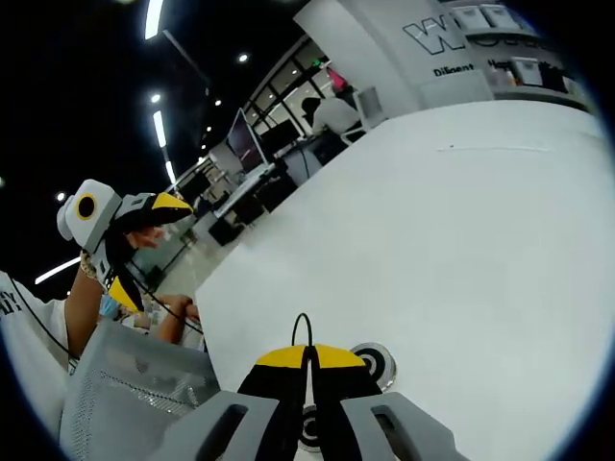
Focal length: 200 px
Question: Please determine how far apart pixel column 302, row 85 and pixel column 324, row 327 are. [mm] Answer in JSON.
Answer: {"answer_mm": 3869}

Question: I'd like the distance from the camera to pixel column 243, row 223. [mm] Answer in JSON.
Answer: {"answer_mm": 3303}

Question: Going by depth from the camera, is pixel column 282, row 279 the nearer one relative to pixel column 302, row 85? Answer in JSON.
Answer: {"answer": true}

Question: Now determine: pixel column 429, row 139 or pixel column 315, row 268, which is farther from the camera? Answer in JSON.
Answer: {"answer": "pixel column 429, row 139"}

